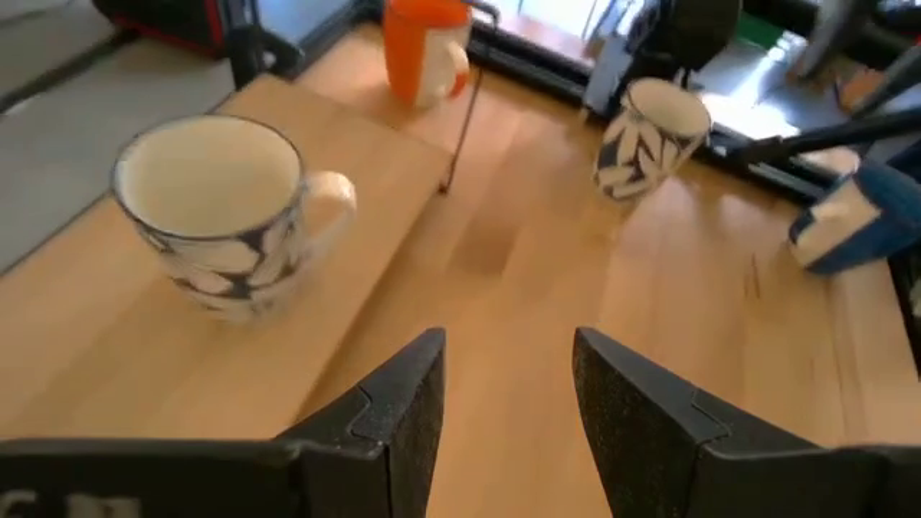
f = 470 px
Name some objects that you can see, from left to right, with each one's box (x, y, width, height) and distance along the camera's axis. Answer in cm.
1. wooden board: [0, 78, 449, 359], 26.7 cm
2. white patterned mug: [112, 115, 245, 206], 28.0 cm
3. wooden board: [298, 27, 623, 491], 47.1 cm
4. orange mug: [384, 0, 88, 106], 43.8 cm
5. blue and white mug: [789, 163, 132, 112], 43.2 cm

